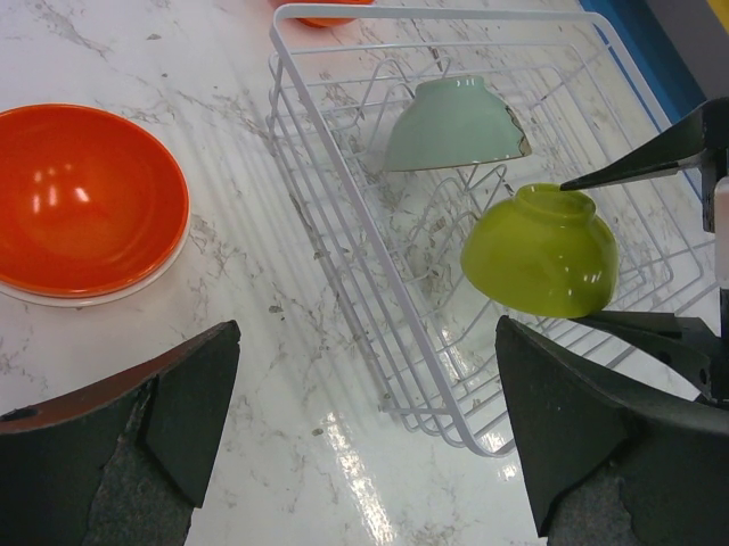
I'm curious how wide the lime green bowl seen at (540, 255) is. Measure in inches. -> 3.9 in
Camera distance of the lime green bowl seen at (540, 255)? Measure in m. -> 0.287 m
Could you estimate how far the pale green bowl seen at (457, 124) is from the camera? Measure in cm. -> 32.1 cm
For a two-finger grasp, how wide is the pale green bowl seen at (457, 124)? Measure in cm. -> 9.2 cm
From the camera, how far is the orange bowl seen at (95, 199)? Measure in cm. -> 28.1 cm
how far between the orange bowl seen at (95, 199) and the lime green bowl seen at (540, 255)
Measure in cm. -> 28.6 cm
